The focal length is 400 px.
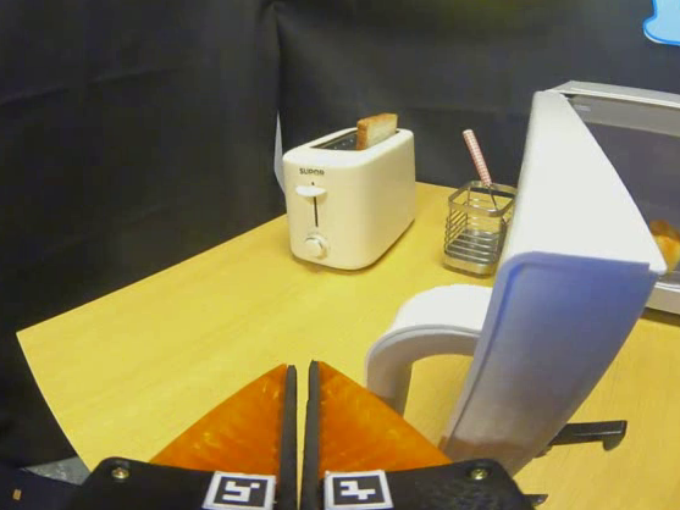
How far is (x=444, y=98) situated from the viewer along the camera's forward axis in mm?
729

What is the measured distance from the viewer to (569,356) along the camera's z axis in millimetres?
87

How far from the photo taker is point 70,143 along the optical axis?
0.598m

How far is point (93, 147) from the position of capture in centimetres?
63.7

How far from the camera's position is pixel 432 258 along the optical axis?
53.0cm

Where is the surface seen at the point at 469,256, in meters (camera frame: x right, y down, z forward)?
(0.162, 0.005, 0.485)

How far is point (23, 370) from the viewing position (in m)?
0.644

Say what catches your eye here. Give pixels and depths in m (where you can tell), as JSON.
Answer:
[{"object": "wooden table", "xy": [200, 330], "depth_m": 0.415}, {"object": "white toaster", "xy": [350, 195], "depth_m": 0.449}, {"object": "wire cup", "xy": [476, 227]}, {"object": "curved white handle", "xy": [415, 336]}]

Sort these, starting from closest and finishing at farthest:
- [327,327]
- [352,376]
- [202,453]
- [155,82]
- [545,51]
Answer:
[202,453], [352,376], [327,327], [545,51], [155,82]

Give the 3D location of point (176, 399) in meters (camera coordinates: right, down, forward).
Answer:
(-0.143, 0.155, 0.320)

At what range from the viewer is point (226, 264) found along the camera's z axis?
0.543m

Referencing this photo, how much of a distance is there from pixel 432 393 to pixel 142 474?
0.287m

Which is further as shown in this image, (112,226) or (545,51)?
(112,226)

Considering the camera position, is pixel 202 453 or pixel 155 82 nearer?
pixel 202 453

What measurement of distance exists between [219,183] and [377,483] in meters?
0.904

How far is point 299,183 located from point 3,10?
670 mm

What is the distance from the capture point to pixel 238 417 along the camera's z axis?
107 mm

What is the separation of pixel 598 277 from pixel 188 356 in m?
0.382
